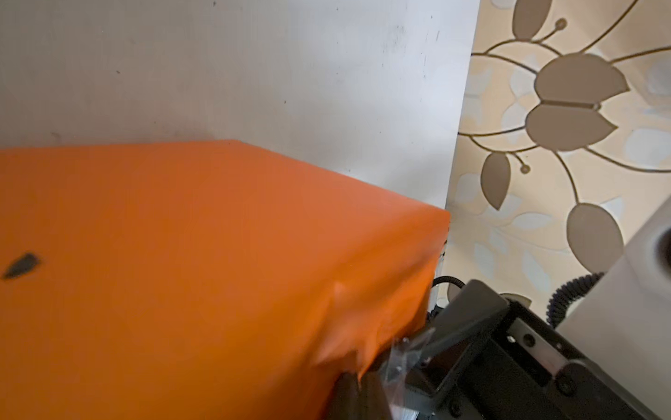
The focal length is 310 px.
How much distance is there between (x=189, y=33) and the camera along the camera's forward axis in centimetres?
16.1

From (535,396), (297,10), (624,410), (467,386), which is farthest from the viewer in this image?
(297,10)

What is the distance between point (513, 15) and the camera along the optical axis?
1.734 feet

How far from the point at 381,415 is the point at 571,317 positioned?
0.114m

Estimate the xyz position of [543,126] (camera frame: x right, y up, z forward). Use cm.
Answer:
(38.1, 14.2, 53.8)

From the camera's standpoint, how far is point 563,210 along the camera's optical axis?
1.794 ft

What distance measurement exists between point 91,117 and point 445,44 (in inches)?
16.50

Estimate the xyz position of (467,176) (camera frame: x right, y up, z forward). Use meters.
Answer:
(0.285, 0.066, 0.643)

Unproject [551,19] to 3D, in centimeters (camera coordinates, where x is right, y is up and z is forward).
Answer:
(36.7, 30.0, 49.7)

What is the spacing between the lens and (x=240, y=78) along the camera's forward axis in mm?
188

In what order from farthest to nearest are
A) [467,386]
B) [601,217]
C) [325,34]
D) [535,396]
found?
[601,217], [325,34], [467,386], [535,396]

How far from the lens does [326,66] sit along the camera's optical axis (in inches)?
9.58

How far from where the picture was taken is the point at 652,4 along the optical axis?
42.0 cm

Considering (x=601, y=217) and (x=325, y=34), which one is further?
(x=601, y=217)

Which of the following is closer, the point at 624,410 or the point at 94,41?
the point at 624,410

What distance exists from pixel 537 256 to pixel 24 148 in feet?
2.332

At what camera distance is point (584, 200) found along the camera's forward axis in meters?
0.522

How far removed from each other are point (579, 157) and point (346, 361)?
0.619 meters

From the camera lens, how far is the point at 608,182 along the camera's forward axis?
49.6cm

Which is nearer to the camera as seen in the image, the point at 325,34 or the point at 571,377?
the point at 571,377

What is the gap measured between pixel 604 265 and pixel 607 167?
168 millimetres

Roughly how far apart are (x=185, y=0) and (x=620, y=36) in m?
0.613

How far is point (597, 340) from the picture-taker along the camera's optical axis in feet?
0.394
